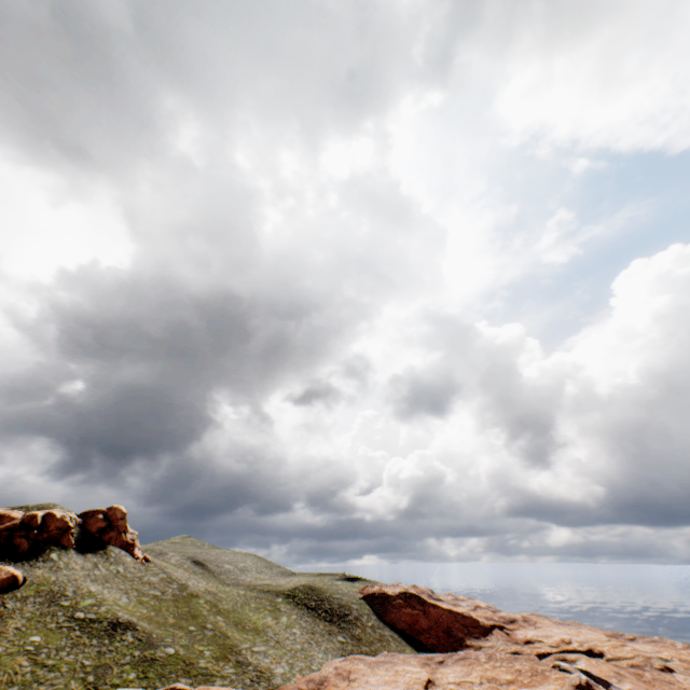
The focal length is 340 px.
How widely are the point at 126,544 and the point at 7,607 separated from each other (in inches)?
995

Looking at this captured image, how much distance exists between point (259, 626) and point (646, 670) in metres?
58.8

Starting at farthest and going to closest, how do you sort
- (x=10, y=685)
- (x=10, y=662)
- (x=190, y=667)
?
(x=190, y=667), (x=10, y=662), (x=10, y=685)

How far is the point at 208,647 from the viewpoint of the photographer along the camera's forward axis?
4569 centimetres

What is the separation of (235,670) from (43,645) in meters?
21.5

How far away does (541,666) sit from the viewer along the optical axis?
48.9 m

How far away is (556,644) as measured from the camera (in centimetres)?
6147

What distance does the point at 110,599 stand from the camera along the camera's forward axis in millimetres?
49125

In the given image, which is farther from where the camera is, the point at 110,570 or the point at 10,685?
the point at 110,570

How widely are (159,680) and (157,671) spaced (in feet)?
4.88

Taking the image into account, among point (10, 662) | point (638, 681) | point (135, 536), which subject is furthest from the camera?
point (135, 536)

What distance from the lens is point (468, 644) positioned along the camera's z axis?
63469 mm

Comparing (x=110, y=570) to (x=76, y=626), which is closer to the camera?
(x=76, y=626)

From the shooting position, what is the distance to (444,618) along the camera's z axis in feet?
219

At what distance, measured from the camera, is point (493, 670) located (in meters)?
49.2

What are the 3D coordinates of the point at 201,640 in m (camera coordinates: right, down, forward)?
(-19.48, 40.05, 46.69)

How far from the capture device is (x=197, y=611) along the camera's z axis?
54.0 meters

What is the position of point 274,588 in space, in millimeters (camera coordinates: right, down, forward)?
(-14827, 51046, 72438)

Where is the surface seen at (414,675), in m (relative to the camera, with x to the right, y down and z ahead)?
(9.23, 43.88, 45.81)

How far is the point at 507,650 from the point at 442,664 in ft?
59.1

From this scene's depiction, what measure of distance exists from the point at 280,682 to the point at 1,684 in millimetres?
27944

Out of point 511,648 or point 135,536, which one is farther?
point 135,536

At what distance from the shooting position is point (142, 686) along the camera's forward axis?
36.9 metres
